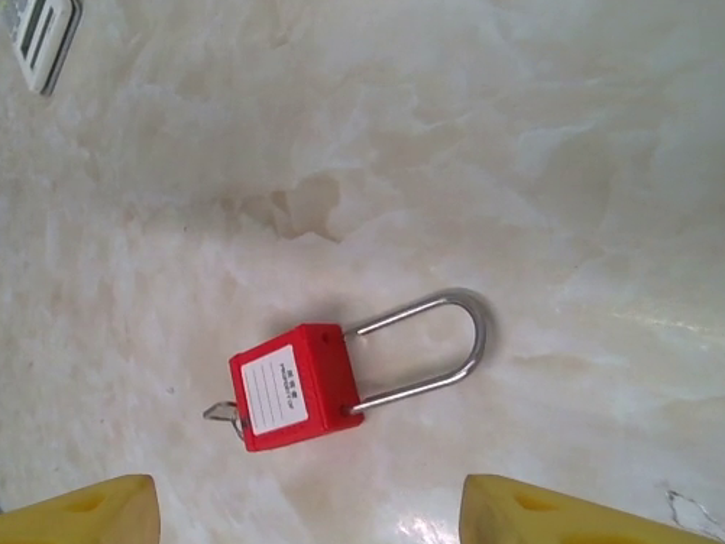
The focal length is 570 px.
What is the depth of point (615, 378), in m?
0.15
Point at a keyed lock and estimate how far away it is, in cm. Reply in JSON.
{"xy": [294, 382], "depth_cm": 20.3}
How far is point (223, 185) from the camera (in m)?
0.27
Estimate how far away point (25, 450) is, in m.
0.44
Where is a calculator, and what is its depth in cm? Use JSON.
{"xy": [39, 7], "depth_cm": 42.5}
